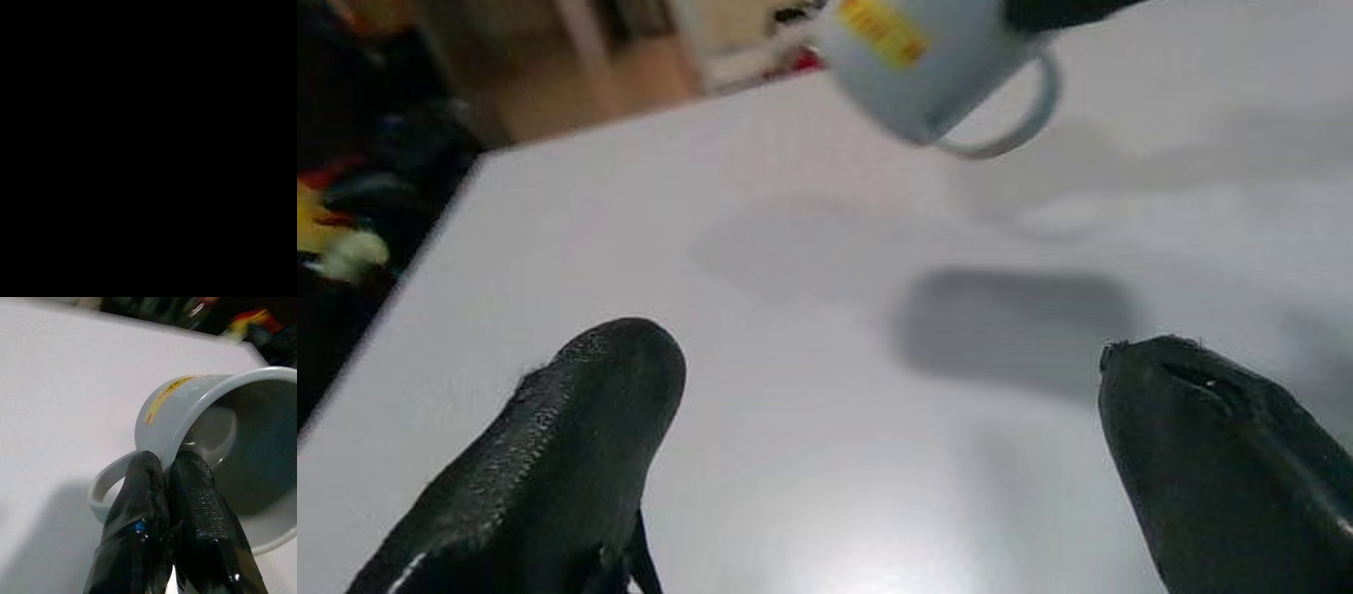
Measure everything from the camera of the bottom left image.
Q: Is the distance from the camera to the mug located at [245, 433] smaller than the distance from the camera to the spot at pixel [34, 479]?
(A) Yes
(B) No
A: A
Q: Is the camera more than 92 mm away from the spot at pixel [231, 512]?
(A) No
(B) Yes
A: A
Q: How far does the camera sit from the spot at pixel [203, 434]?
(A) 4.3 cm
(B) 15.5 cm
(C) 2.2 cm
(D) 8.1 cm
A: B
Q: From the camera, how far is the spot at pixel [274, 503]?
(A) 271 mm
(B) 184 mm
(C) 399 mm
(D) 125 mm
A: D
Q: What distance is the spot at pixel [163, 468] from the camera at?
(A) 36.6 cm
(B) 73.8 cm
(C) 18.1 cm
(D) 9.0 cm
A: D
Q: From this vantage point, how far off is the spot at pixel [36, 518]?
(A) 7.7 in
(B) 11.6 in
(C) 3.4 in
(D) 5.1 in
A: A
